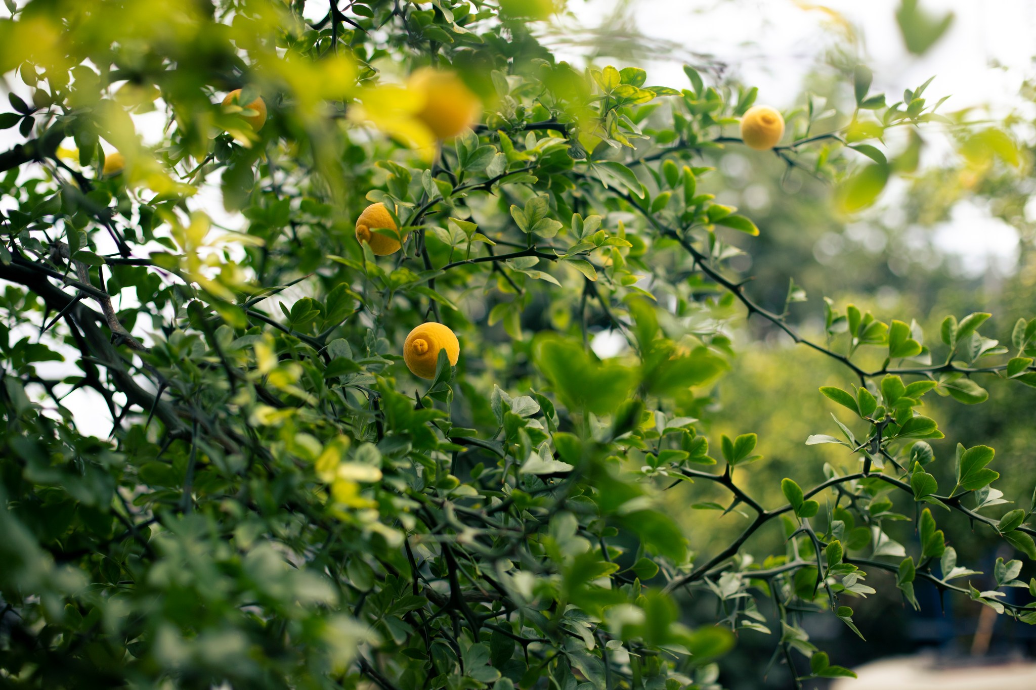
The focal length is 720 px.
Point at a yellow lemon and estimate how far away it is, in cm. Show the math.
Location: (444, 101)
Endpoints: (417, 71), (466, 127)
Size in pixels = sqrt((466 - 417)^2 + (127 - 71)^2) = 74 px
Real size: about 3.8 cm
Distance = focal length * real size / size in pixels = 720 * 3.8 / 74 = 37.0 cm
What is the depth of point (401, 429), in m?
0.504
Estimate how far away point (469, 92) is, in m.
0.348
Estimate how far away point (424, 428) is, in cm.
50.8
